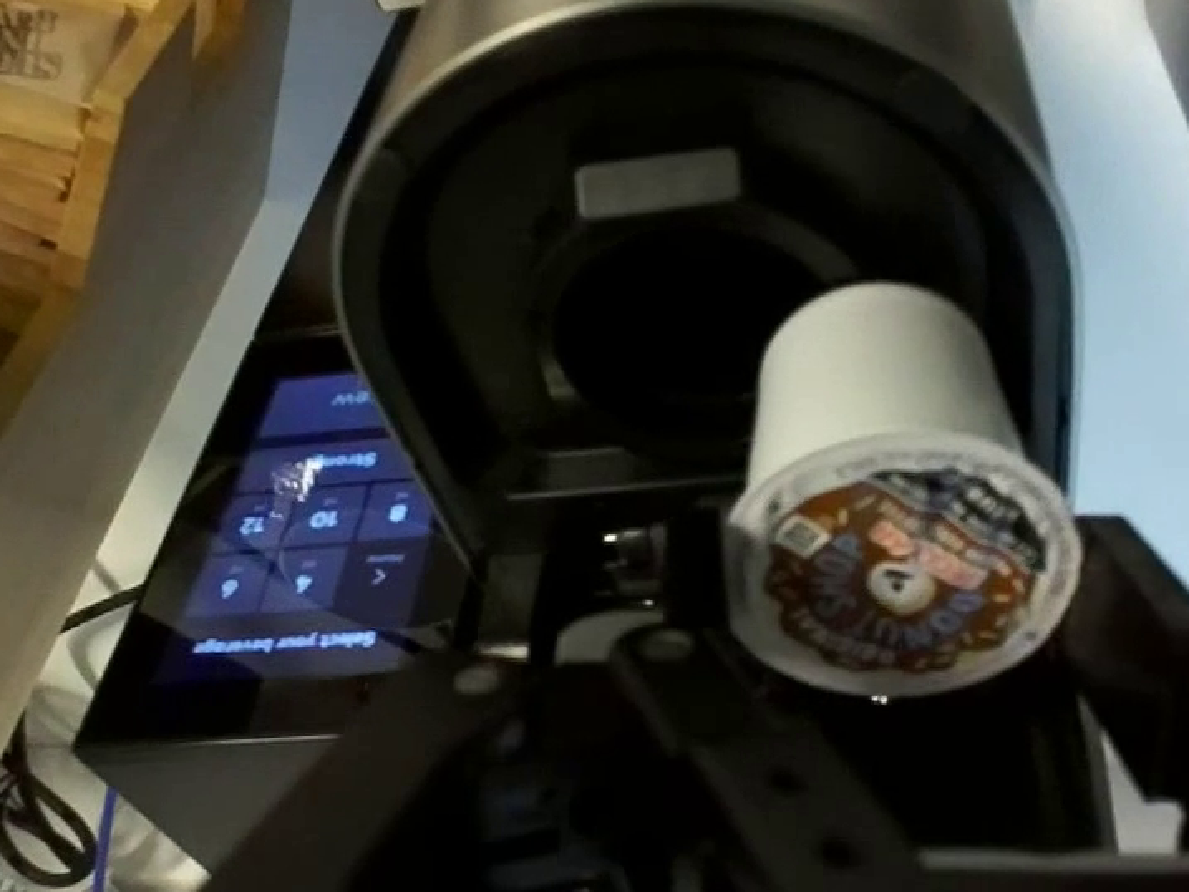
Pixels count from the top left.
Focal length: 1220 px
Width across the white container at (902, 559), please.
4.3 cm
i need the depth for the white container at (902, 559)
16.0 cm
